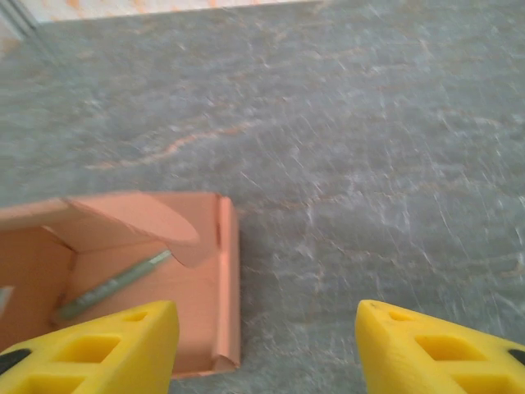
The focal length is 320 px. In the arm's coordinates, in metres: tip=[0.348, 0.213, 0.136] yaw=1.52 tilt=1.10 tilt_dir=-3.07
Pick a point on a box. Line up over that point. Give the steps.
Box: pixel (197, 279)
Where the gripper would land: (314, 372)
Offset right in the picture ~ -0.080 m
Offset up in the picture ~ 0.063 m
Picture right, in the arm's axes = (cos(yaw), sin(yaw)) = (cos(1.52), sin(1.52)) = (0.051, 0.999)
Picture up, in the arm's axes = (-sin(yaw), cos(yaw)) = (-0.999, 0.051)
Move = offset right * picture right + offset up * picture up = -0.080 * (0.051, 0.999) + 0.063 * (-0.999, 0.051) = (-0.067, -0.077) m
Target = tip + move = (0.348, 0.213) + (-0.067, -0.077) = (0.281, 0.136) m
Length of the move = sqrt((-0.067)**2 + (-0.077)**2) = 0.102 m
Already lined up (within 0.02 m)? 0.102 >= 0.02, so no
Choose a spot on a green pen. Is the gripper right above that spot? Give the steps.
Green pen: pixel (111, 285)
Where the gripper would land: (314, 372)
Offset right in the picture ~ -0.148 m
Offset up in the picture ~ 0.062 m
Picture right, in the arm's axes = (cos(yaw), sin(yaw)) = (cos(1.52), sin(1.52)) = (0.051, 0.999)
Picture up, in the arm's axes = (-sin(yaw), cos(yaw)) = (-0.999, 0.051)
Move = offset right * picture right + offset up * picture up = -0.148 * (0.051, 0.999) + 0.062 * (-0.999, 0.051) = (-0.069, -0.145) m
Target = tip + move = (0.348, 0.213) + (-0.069, -0.145) = (0.279, 0.068) m
Length of the move = sqrt((-0.069)**2 + (-0.145)**2) = 0.161 m
Lined up (within 0.02 m)? 0.161 >= 0.02, so no
